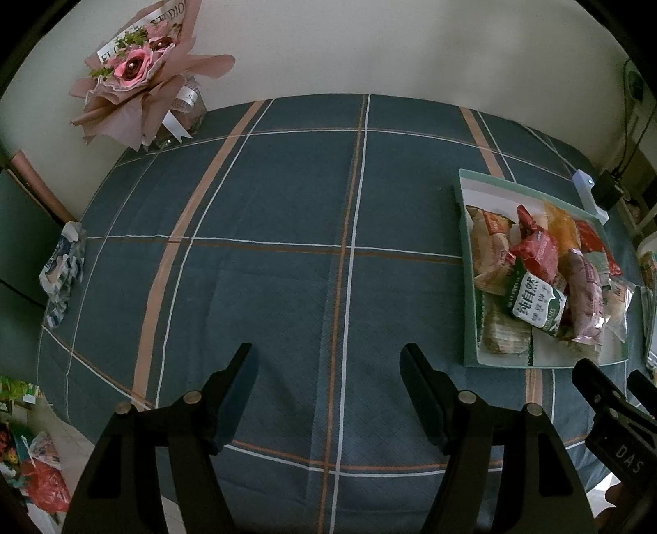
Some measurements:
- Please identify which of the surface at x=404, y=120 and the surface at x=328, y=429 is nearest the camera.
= surface at x=328, y=429
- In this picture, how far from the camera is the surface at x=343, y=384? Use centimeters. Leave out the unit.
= 20.9
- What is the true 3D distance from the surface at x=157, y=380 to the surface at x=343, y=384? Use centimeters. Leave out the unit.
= 20.7
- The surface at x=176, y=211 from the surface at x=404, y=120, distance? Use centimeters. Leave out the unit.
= 40.3
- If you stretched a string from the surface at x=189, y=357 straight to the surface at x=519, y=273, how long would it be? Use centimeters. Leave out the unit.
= 33.5
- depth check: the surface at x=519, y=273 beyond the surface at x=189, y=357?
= No
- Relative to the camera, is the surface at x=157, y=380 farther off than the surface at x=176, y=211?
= No
